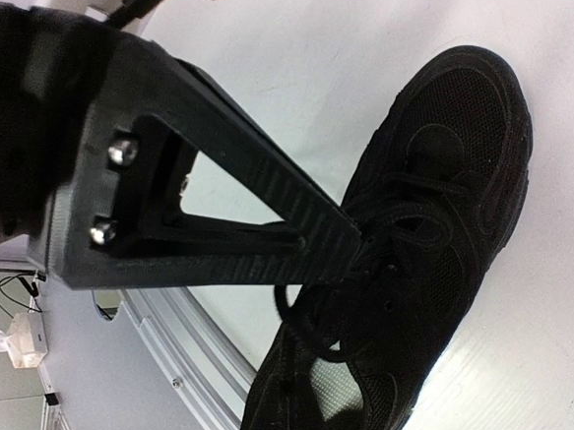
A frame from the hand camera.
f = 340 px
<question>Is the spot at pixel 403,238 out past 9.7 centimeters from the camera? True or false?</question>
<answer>true</answer>
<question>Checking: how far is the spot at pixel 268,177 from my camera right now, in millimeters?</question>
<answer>roughly 82 millimeters</answer>
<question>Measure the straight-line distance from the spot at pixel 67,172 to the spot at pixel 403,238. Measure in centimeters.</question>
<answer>roughly 12.3 centimeters</answer>
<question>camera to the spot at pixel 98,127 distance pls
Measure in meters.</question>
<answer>roughly 0.068 meters</answer>
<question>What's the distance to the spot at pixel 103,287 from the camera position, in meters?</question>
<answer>roughly 0.082 meters</answer>
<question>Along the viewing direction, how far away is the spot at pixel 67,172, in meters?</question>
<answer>roughly 0.069 meters</answer>
